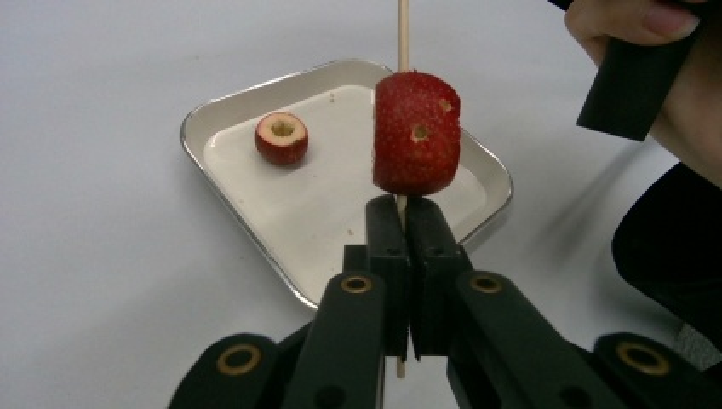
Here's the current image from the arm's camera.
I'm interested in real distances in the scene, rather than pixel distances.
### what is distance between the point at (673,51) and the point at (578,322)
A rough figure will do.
133 mm.

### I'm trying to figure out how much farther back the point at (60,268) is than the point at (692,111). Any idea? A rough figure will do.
24 mm.

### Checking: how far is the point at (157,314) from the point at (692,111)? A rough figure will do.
223 mm.

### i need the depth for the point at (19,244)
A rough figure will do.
161 mm.

